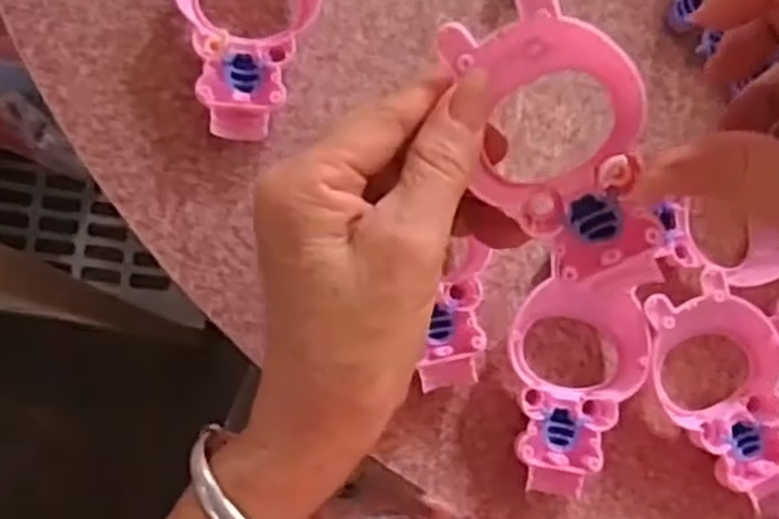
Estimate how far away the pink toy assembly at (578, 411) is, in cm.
35.8
